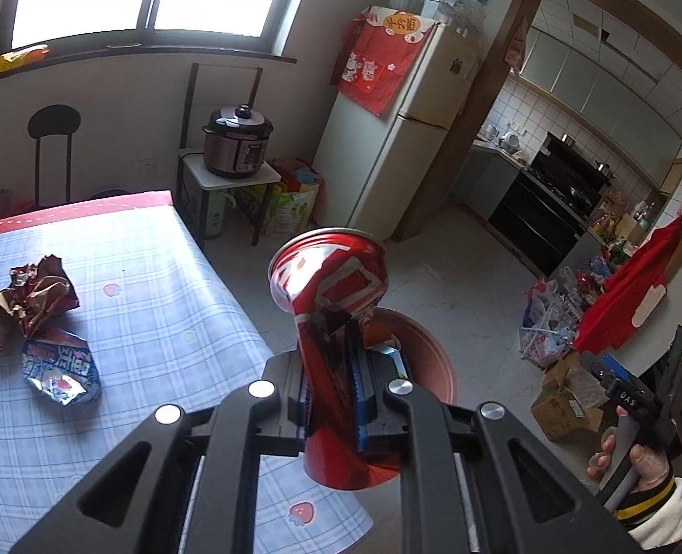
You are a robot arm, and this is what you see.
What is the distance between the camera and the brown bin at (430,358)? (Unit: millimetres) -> 551mm
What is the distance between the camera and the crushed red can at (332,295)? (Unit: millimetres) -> 101mm
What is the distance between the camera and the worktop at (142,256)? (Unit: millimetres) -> 404mm
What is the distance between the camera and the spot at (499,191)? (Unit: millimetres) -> 2765mm
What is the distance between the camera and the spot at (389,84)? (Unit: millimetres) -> 1205mm
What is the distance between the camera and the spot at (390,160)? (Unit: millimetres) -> 1419mm
